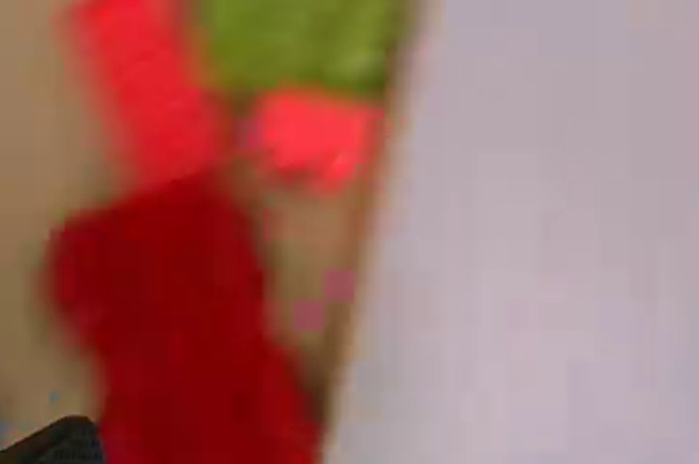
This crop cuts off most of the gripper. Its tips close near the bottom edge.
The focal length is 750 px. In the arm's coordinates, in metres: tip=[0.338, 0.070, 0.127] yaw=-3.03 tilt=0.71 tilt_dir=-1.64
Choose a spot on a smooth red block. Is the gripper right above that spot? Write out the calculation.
Smooth red block: at (155, 278)
Spot straight below the gripper: (388, 402)
Gap right in the picture ≈ -0.071 m
Gap up in the picture ≈ 0.037 m
Picture right, in the arm's axes = (cos(yaw), sin(yaw)) = (cos(-3.03), sin(-3.03)) = (-0.994, -0.111)
Picture up, in the arm's axes = (-sin(yaw), cos(yaw)) = (0.111, -0.994)
Move = gap right × picture right + gap up × picture up = -0.071 × (-0.994, -0.111) + 0.037 × (0.111, -0.994) = (0.075, -0.029) m
Goal = tip + move = (0.338, 0.070) + (0.075, -0.029) = (0.413, 0.041) m
Length of the move = √(0.075² + (-0.029)²) = 0.080 m
Lined up (within 0.02 m)? 0.080 ≥ 0.02, so no
